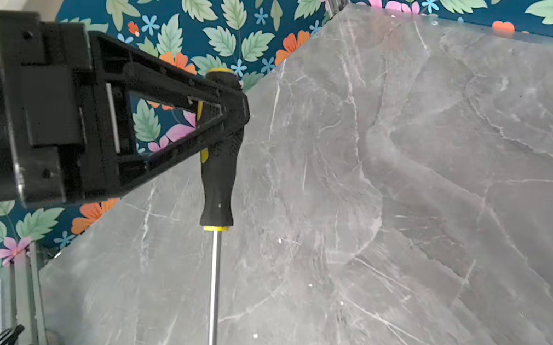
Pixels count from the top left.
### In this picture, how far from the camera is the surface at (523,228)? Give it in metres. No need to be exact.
Approx. 0.33 m

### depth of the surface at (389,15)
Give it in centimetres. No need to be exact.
Approx. 64 cm

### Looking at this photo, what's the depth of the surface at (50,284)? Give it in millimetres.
Approx. 565 mm

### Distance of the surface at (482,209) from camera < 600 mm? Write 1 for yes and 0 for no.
1

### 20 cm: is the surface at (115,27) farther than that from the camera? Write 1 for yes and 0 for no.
1

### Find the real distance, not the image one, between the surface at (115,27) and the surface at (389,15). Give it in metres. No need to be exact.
Approx. 0.46 m

